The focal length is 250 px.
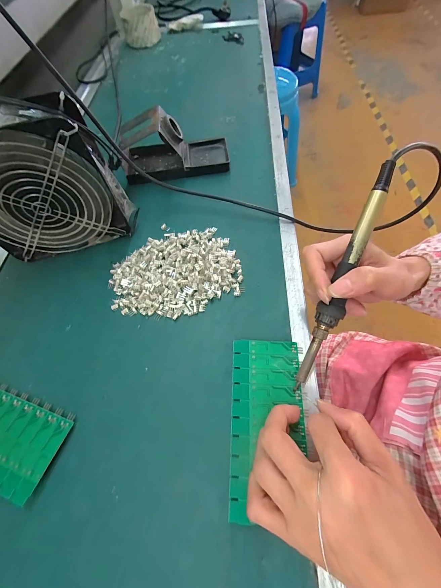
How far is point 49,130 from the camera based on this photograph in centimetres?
21.9

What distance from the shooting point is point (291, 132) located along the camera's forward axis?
124.8 cm

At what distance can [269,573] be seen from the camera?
177mm

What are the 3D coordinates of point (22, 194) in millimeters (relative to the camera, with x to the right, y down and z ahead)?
(-201, -100, 253)

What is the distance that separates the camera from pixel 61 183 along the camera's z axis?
25.6cm

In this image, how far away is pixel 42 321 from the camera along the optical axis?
0.29 meters

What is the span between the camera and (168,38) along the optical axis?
2.201ft

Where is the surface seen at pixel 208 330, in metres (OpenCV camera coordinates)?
(-0.013, 0.039, 0.267)

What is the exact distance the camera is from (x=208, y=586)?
0.17 meters

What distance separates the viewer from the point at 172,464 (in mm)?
214

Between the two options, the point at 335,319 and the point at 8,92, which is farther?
the point at 8,92

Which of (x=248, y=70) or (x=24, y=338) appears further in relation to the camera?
(x=248, y=70)

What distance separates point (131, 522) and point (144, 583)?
3.6 centimetres

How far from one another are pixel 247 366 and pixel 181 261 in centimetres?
14.6

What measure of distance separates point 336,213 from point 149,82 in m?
1.14

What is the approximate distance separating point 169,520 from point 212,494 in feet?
0.12

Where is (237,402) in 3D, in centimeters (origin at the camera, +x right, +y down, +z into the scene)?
(1.5, 9.5, 22.0)

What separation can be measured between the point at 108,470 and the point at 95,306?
163 mm

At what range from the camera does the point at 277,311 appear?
271 mm

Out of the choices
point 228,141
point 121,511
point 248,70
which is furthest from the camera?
point 248,70

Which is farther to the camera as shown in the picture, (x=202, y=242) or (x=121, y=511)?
(x=202, y=242)

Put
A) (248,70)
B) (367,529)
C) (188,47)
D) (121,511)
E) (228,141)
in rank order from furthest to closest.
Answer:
(188,47), (248,70), (228,141), (121,511), (367,529)

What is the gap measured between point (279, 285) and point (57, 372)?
25.3 centimetres
